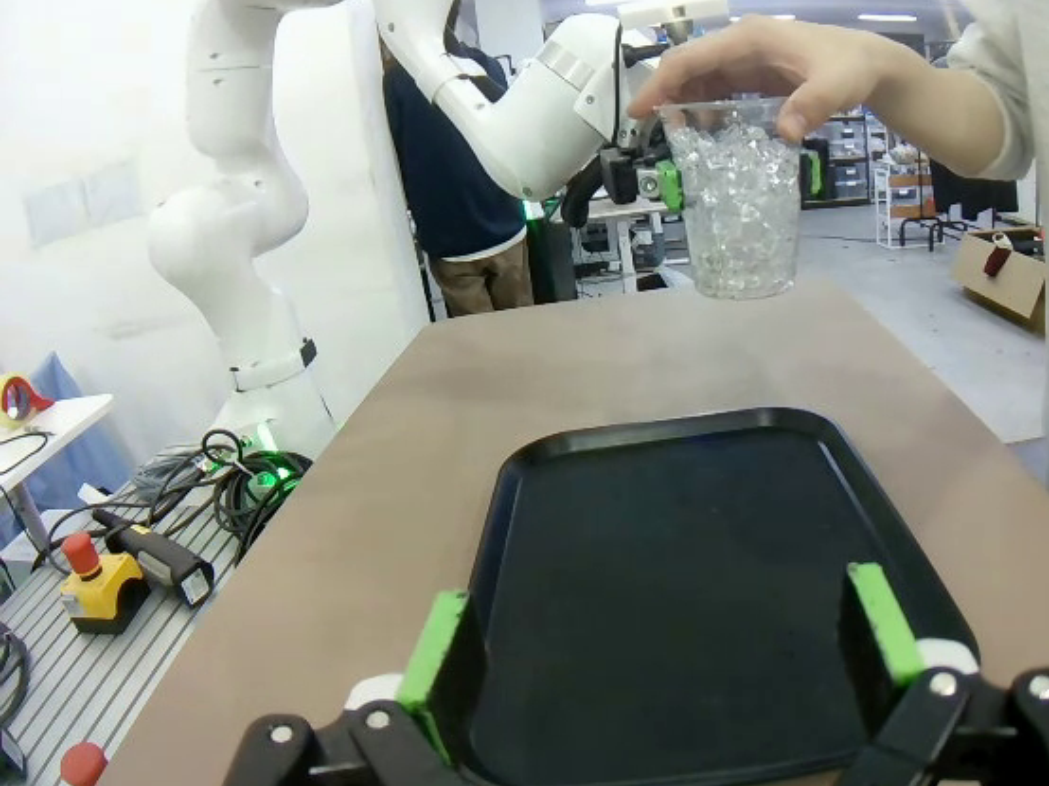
### Does the width of the iced cup exceed 0.08 m? (Y/N)
N

### If you measured the iced cup with a tape, what would you get along its longest side?
0.103 m

### The black tray located at (657, 572) from the iced cup located at (739, 167), distance?
0.226 m

### Quick one: the iced cup or the black tray, which is farther out from the camera?
the black tray

